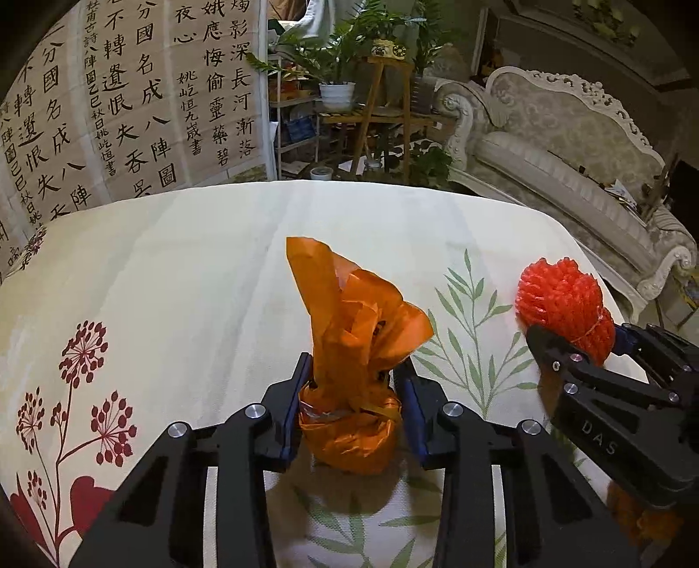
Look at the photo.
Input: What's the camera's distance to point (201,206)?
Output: 20.9 centimetres
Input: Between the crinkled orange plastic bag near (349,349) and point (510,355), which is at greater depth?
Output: point (510,355)
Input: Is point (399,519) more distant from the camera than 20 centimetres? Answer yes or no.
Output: no
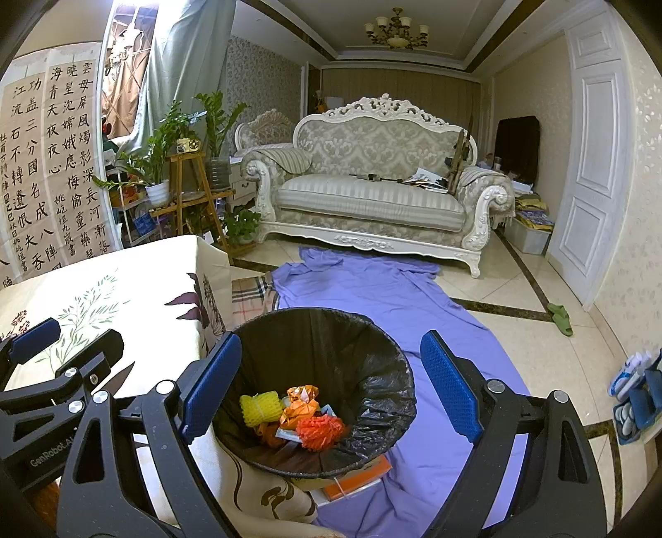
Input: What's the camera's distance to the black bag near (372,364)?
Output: 35.8 centimetres
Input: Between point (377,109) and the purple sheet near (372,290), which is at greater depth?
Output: point (377,109)
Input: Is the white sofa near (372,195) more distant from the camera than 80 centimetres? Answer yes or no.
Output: yes
